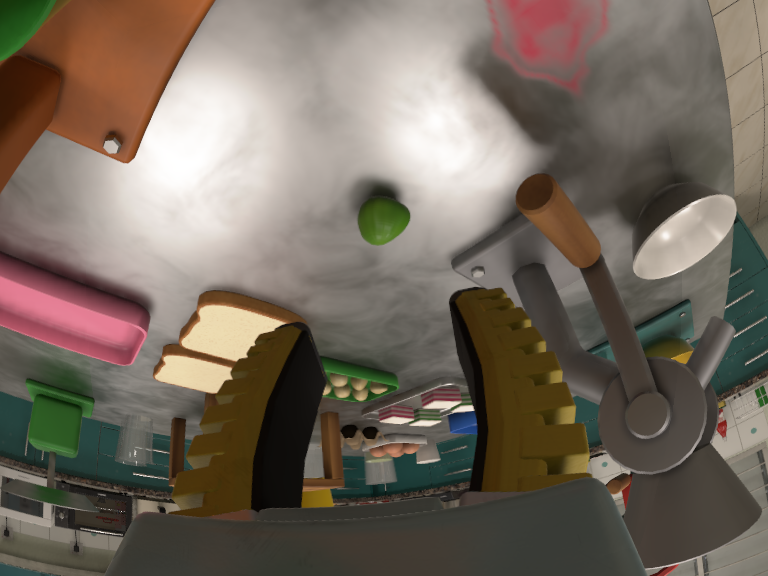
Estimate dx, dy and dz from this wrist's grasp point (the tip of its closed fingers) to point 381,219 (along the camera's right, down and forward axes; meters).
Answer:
(-0.002, -0.061, 0.078)

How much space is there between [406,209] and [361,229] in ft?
0.10

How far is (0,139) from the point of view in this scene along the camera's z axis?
0.268 ft

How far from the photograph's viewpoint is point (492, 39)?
14.9cm

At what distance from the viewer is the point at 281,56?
148mm

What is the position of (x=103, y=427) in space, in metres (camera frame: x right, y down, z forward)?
(-1.458, 0.725, 1.502)

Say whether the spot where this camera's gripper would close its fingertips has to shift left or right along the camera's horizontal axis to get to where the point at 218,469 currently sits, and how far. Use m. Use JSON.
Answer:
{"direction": "left", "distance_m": 0.037}

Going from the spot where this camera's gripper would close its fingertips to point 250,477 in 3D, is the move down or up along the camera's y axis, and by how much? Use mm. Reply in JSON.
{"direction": "down", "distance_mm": 20}

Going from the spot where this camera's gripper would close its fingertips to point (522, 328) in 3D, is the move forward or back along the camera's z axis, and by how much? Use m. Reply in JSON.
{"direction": "back", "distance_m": 0.040}

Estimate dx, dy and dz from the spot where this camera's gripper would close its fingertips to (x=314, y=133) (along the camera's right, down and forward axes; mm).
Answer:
(-37, -103, 49)

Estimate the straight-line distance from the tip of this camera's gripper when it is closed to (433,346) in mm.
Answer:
310

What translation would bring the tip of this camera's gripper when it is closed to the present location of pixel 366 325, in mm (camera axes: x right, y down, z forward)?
(-18, 16, 237)

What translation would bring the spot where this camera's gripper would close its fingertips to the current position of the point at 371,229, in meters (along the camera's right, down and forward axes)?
(-0.007, -0.056, 0.082)

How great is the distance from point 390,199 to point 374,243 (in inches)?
1.11

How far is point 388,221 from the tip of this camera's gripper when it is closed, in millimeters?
99

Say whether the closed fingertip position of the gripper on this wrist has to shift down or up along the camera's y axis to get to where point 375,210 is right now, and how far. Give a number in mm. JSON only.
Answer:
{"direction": "up", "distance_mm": 66}

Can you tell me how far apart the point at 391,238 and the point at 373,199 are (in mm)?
26

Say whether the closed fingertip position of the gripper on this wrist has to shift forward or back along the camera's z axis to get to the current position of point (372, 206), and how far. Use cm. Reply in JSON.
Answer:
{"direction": "forward", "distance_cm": 7.9}

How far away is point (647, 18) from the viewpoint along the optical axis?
0.13 m

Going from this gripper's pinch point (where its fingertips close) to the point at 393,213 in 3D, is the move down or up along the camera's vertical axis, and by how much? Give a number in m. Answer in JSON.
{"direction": "up", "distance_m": 0.065}
